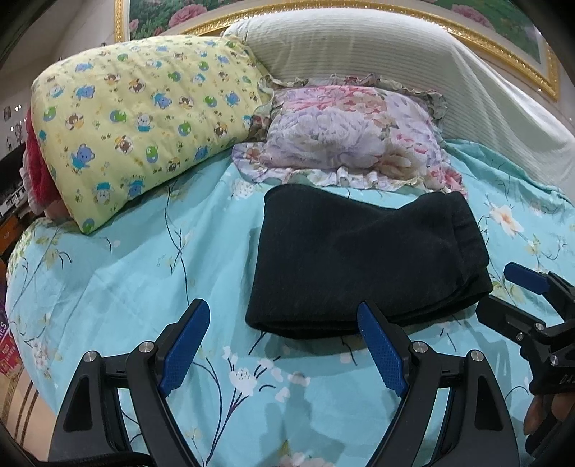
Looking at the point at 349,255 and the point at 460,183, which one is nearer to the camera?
the point at 349,255

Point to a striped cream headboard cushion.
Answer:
[359,50]

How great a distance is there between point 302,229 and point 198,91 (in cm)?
34.3

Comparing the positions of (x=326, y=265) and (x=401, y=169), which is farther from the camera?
(x=401, y=169)

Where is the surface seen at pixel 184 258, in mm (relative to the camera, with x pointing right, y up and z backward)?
(-107, -18, -226)

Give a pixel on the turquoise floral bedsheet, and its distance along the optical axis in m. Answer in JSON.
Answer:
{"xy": [144, 273], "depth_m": 0.226}

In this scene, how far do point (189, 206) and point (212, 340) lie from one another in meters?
0.218

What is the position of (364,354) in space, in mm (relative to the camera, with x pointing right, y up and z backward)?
(71, -98, -166)

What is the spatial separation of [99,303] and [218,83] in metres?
0.427

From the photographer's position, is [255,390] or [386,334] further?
[255,390]

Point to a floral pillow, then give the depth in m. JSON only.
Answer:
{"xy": [352, 137], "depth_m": 0.355}

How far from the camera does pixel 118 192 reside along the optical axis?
248 mm

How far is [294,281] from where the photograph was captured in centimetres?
16.1

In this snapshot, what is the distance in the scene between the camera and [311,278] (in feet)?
0.536

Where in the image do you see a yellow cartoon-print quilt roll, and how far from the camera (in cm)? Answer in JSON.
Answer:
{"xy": [144, 119], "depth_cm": 25.3}

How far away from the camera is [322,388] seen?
0.484 feet

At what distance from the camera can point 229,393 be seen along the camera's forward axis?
0.144 meters

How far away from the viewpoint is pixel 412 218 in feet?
0.593

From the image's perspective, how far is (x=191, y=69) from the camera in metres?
0.305

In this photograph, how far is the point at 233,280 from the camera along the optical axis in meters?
0.231

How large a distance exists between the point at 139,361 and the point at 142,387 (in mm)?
14
